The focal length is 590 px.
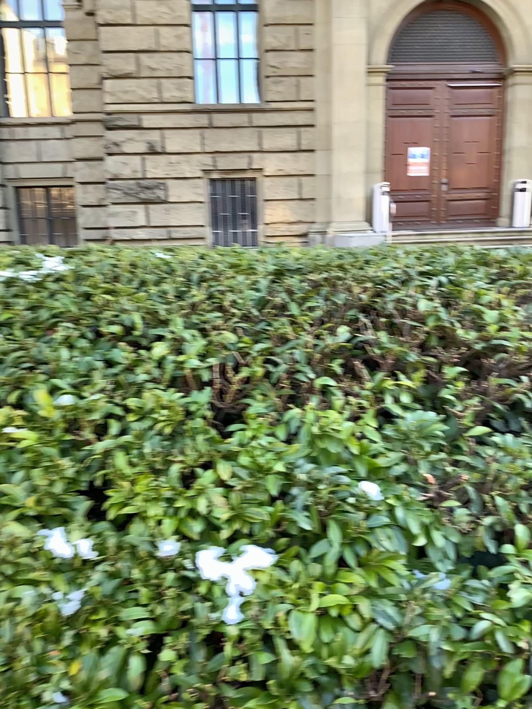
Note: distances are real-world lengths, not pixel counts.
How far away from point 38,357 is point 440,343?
149 centimetres

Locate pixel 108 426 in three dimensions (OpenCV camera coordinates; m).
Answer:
(-0.44, 0.22, 1.63)

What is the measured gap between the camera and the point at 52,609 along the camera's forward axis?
1.27 m

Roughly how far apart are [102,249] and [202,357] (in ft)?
2.89

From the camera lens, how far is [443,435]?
69.8 inches

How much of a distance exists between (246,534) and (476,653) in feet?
1.84

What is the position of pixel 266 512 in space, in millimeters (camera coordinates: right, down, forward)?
(3, 403, 1428)

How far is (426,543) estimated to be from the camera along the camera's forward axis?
1402 millimetres

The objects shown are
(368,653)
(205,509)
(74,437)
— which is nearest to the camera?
(368,653)

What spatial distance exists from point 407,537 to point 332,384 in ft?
1.80

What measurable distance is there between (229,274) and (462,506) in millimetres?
1269

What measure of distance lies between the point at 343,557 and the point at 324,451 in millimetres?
307

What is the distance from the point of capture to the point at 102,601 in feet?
4.22

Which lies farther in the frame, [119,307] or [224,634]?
[119,307]

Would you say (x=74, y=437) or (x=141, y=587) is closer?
(x=141, y=587)

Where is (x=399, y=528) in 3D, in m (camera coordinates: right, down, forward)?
(0.33, 0.44, 1.43)

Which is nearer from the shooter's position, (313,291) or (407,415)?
(407,415)

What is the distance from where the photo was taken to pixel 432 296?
7.59 ft

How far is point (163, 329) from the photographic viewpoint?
1.97 meters

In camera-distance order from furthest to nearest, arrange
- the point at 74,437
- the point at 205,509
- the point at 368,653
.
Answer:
the point at 74,437 > the point at 205,509 > the point at 368,653

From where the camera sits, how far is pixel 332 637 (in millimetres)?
1250

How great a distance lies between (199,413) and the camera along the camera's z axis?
1.70 meters

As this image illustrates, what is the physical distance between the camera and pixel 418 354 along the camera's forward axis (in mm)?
2344
